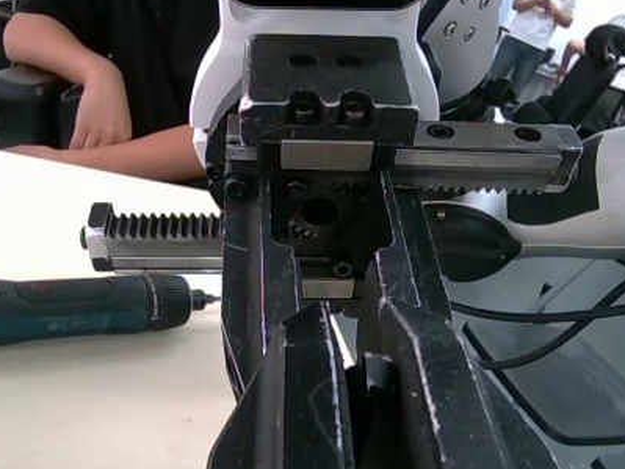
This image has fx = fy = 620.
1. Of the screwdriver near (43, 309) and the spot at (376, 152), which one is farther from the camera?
the screwdriver near (43, 309)
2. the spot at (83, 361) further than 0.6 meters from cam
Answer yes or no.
no
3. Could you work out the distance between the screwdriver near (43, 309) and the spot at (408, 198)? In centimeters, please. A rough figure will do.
30 centimeters
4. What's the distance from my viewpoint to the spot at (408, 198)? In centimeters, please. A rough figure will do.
13 centimeters
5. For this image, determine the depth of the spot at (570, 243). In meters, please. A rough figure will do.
0.32 meters
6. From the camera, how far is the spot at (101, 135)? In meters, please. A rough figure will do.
1.06 meters
